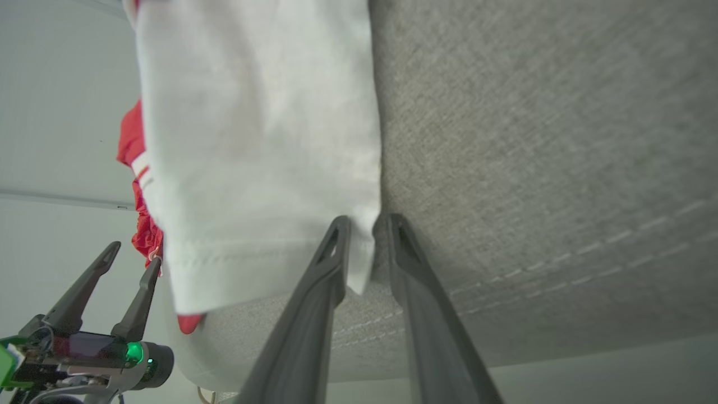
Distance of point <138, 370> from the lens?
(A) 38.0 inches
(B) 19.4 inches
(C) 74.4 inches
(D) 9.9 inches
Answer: D
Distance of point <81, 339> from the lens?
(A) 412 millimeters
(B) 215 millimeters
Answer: B
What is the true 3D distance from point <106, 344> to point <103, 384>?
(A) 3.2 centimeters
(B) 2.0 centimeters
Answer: A
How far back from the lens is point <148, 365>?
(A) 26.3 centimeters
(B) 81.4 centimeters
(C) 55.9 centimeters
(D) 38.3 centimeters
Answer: A
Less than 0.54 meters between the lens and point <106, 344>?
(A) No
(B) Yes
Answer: B
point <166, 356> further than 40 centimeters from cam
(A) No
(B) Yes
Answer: A
